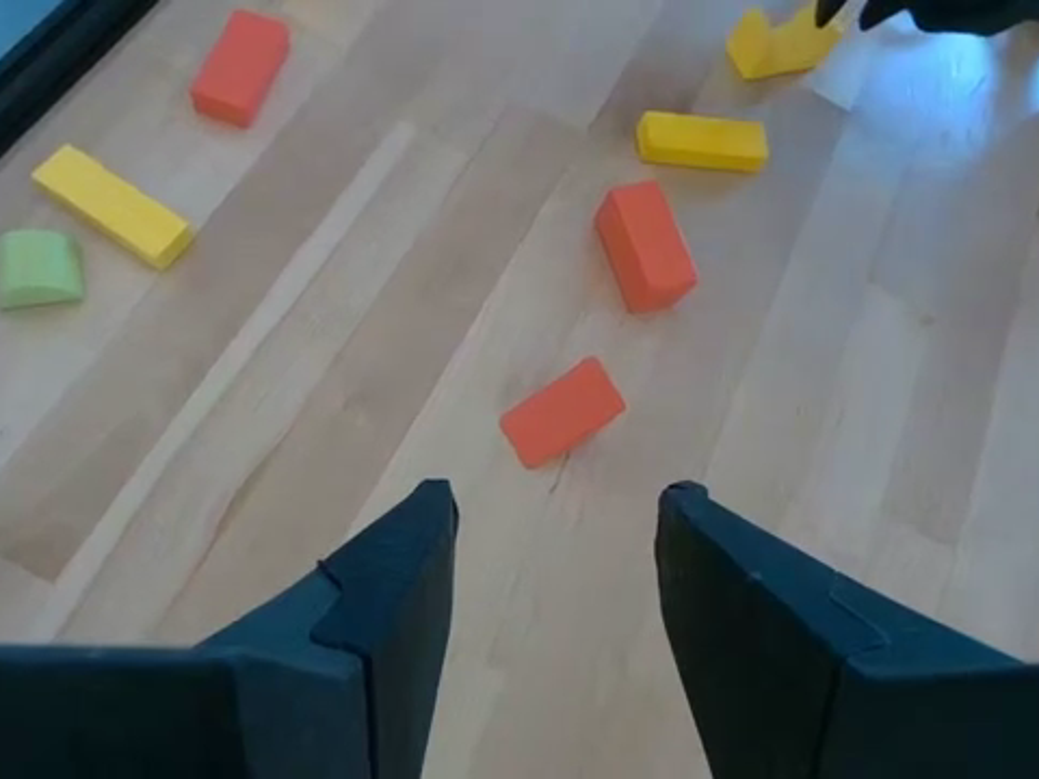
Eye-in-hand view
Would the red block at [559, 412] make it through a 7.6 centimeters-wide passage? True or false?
true
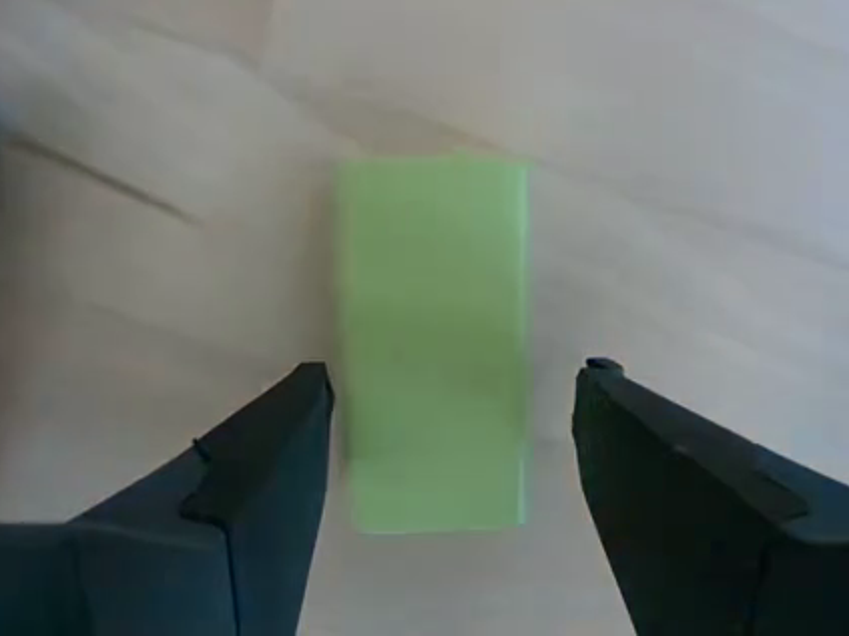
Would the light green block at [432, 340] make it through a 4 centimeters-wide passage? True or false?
true
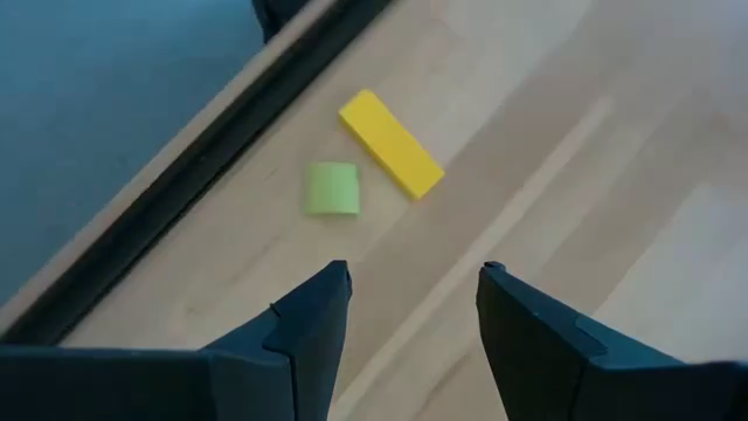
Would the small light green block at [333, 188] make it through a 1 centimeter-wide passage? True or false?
false
